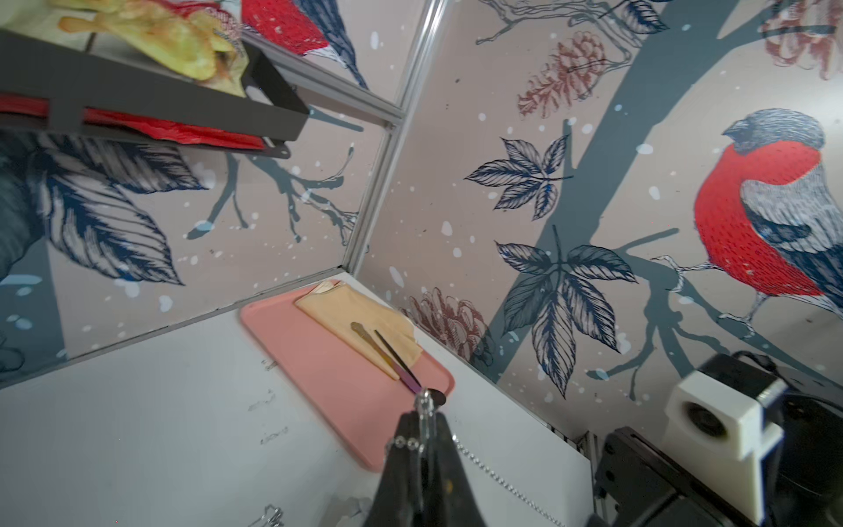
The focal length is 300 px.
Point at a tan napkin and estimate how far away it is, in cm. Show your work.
Pixel: (335, 306)
Opposite edges: (317, 286), (416, 360)
Size in pixels = √((416 − 317)² + (360 − 286)²) = 124 px
Actual size ≈ 28.4 cm
Distance = focal length × actual size / size in pixels = 300 × 28.4 / 124 = 68.7 cm
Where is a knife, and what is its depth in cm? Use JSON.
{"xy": [358, 328], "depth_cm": 64.2}
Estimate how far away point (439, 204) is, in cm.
74.6
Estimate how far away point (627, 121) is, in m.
0.544
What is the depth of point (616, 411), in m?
0.654
